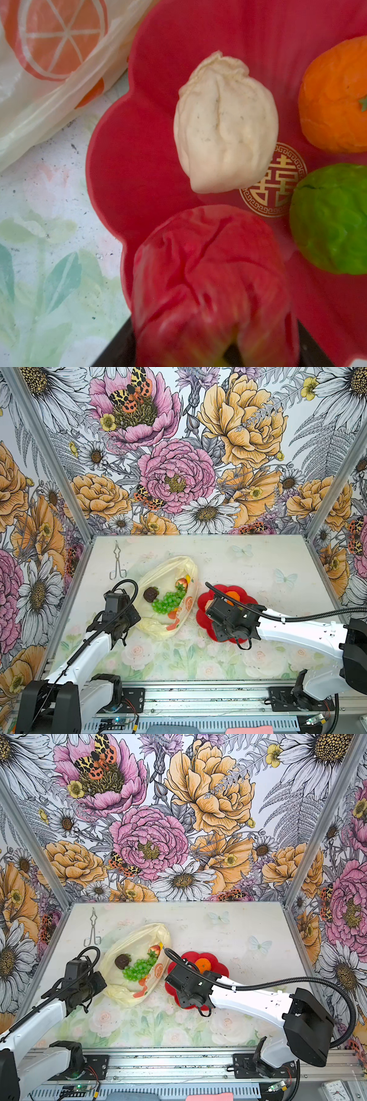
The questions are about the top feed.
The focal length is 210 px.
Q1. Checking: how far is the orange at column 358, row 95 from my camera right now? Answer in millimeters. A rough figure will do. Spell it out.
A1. One hundred ten millimetres.

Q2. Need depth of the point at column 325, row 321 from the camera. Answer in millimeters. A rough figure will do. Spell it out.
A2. One hundred thirty-three millimetres.

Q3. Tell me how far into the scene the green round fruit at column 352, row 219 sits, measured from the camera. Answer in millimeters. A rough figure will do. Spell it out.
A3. One hundred one millimetres.

